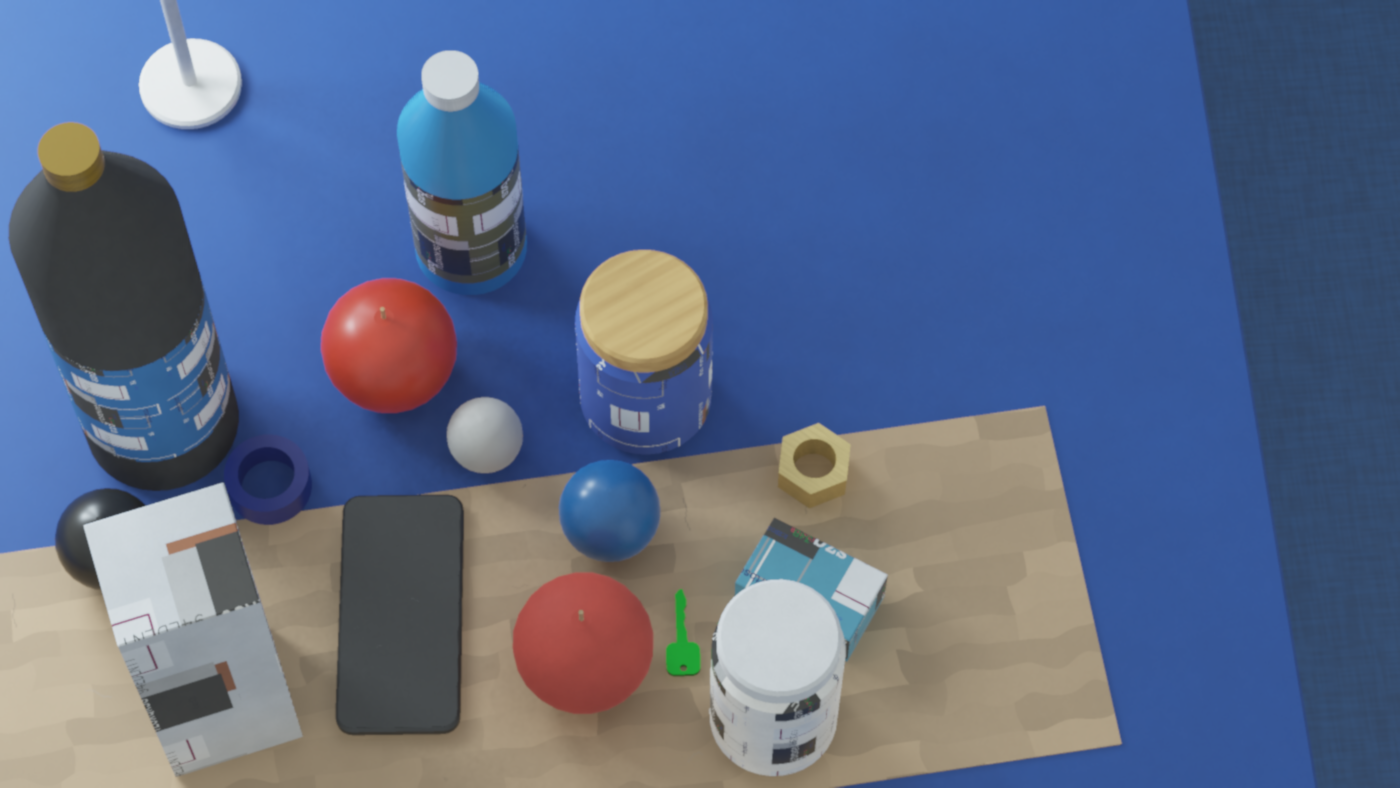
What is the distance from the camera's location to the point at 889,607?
177.7 cm

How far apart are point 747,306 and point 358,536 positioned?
0.873 ft

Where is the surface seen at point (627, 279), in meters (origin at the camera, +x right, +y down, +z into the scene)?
(-0.039, -0.062, 1.733)

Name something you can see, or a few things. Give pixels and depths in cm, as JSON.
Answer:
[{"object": "nut", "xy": [818, 445], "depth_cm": 180.7}]

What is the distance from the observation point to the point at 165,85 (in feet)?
6.277

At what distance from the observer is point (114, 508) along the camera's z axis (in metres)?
1.741

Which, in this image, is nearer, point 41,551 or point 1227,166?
point 41,551

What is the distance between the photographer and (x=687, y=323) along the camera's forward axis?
172.1 centimetres

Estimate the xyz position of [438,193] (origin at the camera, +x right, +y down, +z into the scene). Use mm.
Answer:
(-144, -111, 1756)

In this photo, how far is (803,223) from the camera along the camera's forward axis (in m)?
1.884

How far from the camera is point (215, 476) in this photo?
1.811m

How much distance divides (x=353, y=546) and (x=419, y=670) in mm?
84

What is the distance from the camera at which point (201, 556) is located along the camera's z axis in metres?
1.574

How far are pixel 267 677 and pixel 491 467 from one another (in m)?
0.204

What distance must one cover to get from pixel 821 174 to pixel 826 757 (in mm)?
366

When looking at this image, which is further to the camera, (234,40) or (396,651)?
(234,40)

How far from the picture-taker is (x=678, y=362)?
1.724 metres

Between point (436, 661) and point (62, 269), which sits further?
point (436, 661)
